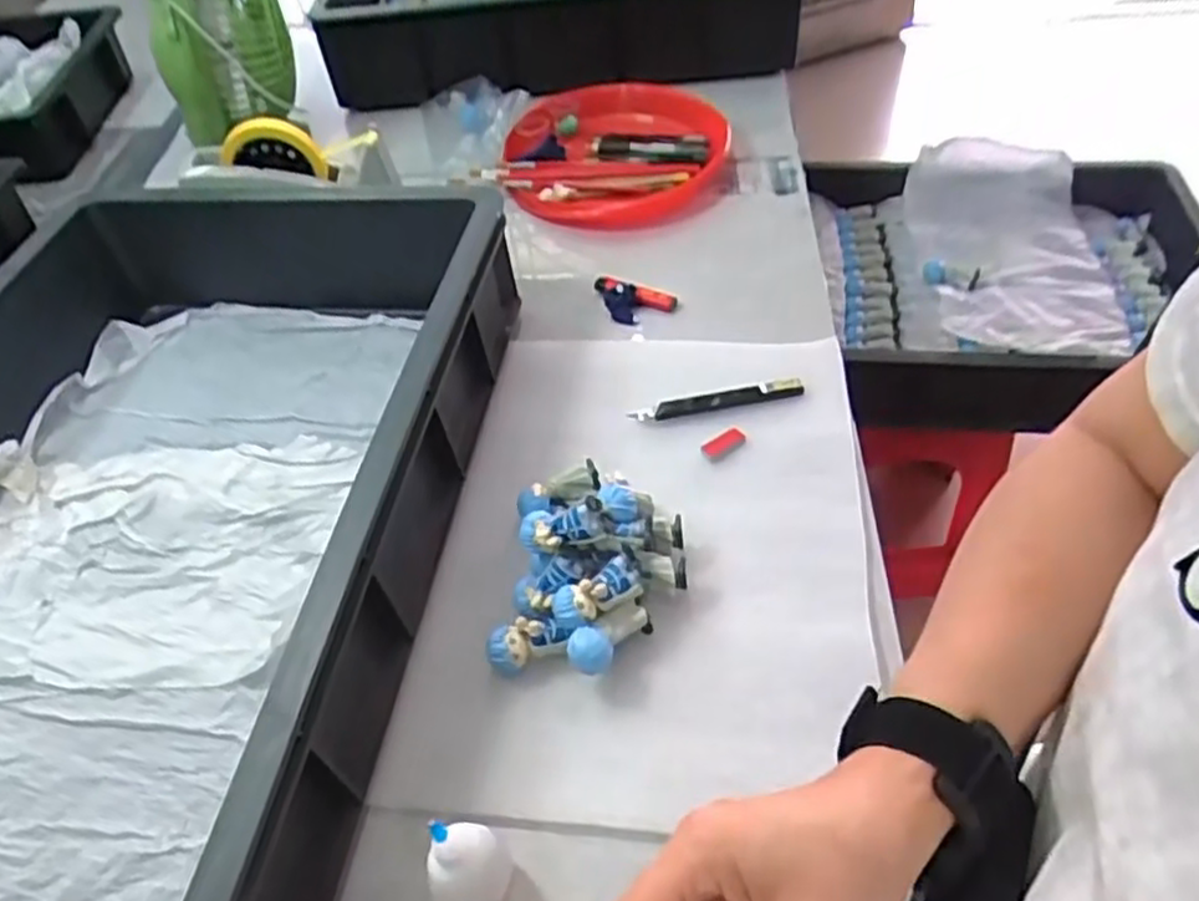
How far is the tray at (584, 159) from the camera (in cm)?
92.0
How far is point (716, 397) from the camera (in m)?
0.663
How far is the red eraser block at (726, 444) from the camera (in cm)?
64.0
